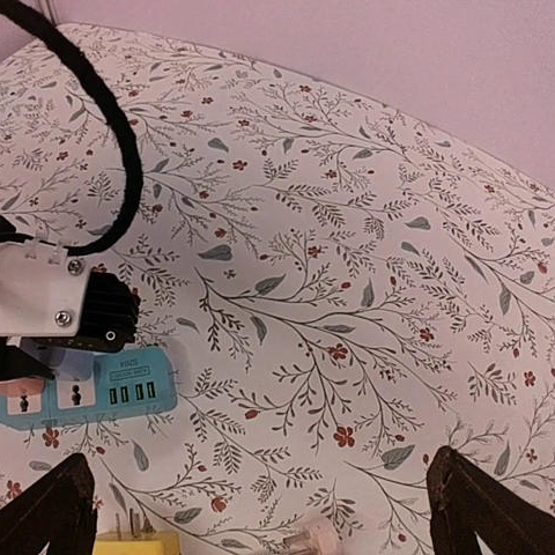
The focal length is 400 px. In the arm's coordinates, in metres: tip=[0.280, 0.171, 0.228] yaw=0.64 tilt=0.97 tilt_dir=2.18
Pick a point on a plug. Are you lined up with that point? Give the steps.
Plug: at (319, 538)
Spot straight below the gripper: (252, 485)
Offset right in the image ≈ 0.046 m
Offset up in the image ≈ -0.043 m
Image right, in the arm's axes = (cos(yaw), sin(yaw)) = (cos(0.64), sin(0.64)) = (0.802, 0.597)
Image up, in the arm's axes = (-sin(yaw), cos(yaw)) = (-0.597, 0.802)
Move = offset right * image right + offset up * image up = 0.046 * (0.802, 0.597) + (-0.043) * (-0.597, 0.802) = (0.063, -0.007) m
Target = tip + move = (0.280, 0.171) + (0.063, -0.007) = (0.343, 0.164) m
Length of the move = sqrt(0.063^2 + (-0.007)^2) = 0.063 m
Lined up (within 0.02 m)? 0.063 >= 0.02, so no
